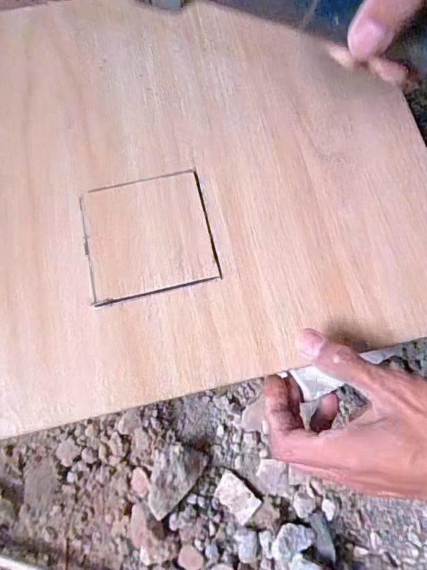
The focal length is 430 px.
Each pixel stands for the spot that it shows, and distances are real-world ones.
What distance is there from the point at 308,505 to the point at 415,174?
30.8cm

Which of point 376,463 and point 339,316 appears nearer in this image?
point 376,463

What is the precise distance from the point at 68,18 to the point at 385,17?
0.32m

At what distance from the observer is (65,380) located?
327mm

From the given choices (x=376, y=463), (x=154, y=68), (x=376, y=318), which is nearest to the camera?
(x=376, y=463)

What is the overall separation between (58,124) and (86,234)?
0.11m

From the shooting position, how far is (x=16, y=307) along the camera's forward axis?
1.118 ft

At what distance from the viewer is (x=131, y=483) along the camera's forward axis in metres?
0.40

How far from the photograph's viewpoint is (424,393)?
26.6 centimetres

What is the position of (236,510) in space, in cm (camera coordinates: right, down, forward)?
(2.1, 19.7, 39.9)

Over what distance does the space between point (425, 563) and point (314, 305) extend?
256 mm

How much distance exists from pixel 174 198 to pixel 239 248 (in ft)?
0.23

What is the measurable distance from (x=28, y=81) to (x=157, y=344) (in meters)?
0.28

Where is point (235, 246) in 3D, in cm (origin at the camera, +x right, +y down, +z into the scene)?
(1.8, -3.3, 35.0)

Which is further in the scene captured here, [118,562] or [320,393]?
[118,562]

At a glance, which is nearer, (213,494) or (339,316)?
(339,316)

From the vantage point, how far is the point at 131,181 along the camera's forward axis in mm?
362

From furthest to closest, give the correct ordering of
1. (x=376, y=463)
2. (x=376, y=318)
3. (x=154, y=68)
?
(x=154, y=68) → (x=376, y=318) → (x=376, y=463)

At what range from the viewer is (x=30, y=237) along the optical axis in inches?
13.83

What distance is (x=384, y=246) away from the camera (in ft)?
1.15

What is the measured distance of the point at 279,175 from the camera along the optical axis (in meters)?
0.36

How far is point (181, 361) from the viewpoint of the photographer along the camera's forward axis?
330 mm

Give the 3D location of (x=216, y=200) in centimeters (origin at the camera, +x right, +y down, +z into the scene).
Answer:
(0.2, -7.3, 35.9)
